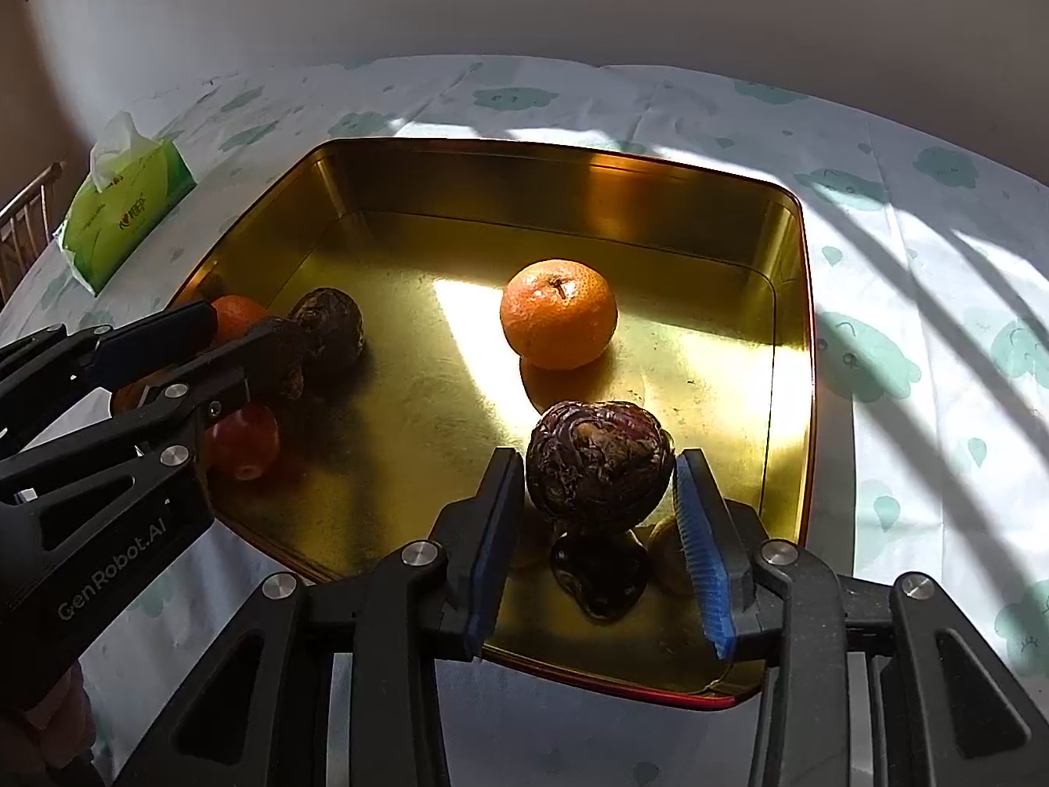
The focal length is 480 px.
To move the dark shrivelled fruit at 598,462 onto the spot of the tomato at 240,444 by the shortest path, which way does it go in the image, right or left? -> Left
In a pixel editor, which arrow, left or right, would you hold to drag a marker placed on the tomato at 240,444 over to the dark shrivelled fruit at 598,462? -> Right
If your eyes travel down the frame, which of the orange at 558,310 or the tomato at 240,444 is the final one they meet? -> The tomato
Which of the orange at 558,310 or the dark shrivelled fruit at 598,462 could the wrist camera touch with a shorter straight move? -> The dark shrivelled fruit
